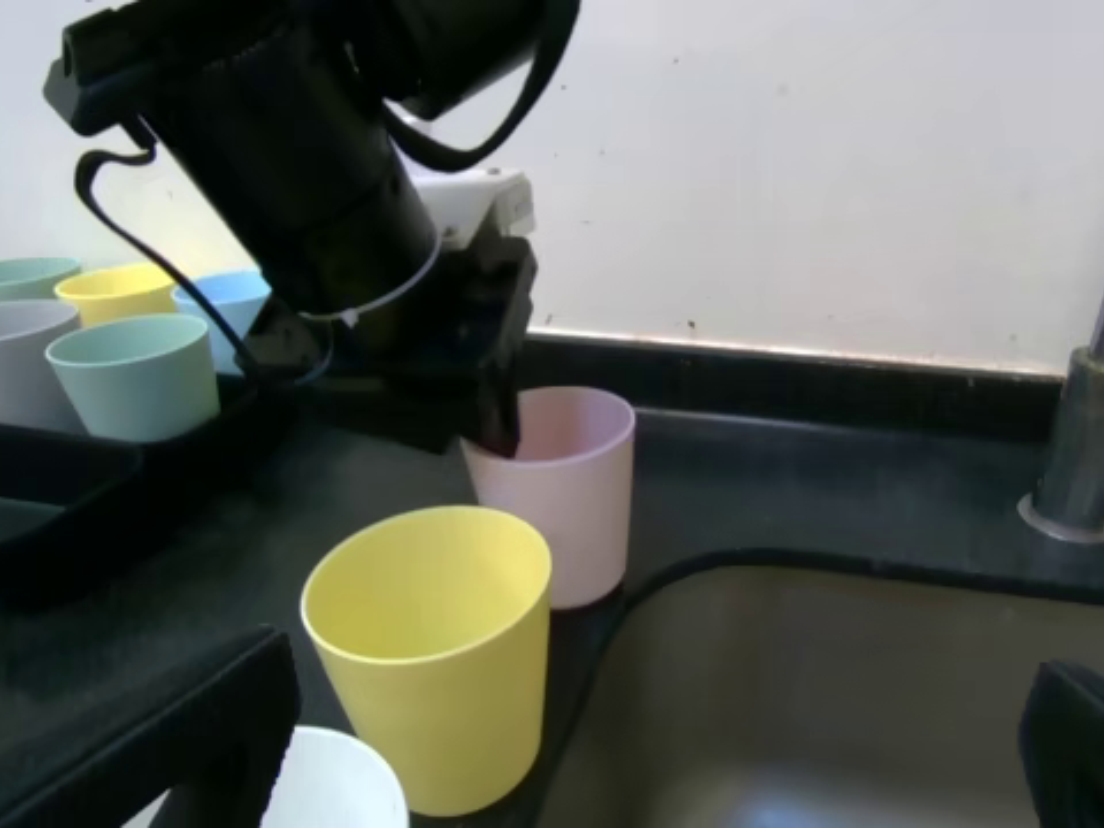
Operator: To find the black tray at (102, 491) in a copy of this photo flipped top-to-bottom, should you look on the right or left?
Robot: left
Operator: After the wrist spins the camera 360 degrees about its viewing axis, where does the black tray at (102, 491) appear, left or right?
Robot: left
